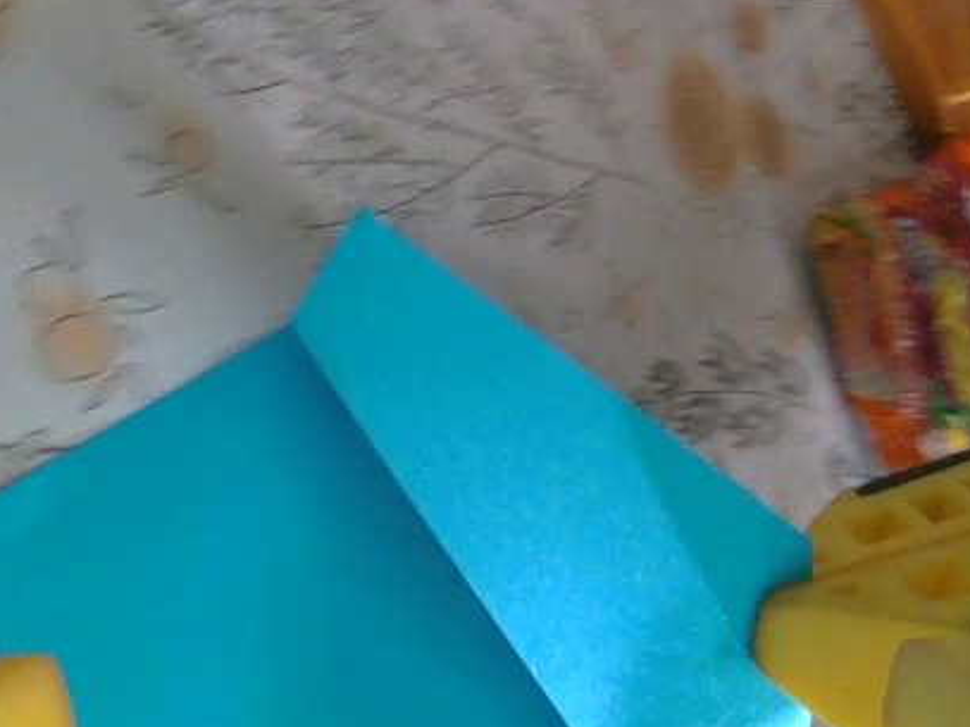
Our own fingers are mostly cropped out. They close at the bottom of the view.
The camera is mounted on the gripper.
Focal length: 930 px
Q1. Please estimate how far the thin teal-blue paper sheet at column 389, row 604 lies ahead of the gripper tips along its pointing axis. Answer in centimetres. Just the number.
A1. 7.2

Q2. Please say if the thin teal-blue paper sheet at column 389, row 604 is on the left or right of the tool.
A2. left

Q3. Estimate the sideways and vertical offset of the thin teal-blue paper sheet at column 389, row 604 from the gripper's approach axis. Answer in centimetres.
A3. left 1.5, down 5.1

